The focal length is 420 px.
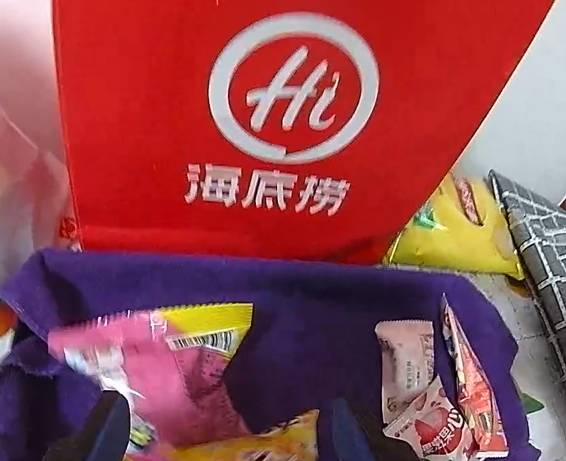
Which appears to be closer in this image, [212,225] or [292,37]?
[292,37]

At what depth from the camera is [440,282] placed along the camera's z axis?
1.028 ft

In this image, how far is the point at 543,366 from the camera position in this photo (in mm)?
336

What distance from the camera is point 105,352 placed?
17.7 centimetres

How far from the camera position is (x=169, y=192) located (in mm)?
231

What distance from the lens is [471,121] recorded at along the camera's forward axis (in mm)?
222

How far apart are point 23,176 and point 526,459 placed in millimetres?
382

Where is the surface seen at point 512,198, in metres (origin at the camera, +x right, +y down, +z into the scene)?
(0.270, -0.045, 0.443)

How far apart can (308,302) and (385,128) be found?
13.3 centimetres

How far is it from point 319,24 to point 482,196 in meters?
0.300

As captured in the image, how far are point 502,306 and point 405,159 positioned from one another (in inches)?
8.53

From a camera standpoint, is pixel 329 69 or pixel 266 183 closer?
pixel 329 69

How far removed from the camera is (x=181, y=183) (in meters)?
0.227

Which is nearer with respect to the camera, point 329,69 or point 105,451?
point 105,451

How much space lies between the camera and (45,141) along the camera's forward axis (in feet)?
0.967

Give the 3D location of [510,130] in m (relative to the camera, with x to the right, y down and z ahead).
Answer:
(0.267, -0.124, 0.435)

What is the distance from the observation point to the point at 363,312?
30.1cm

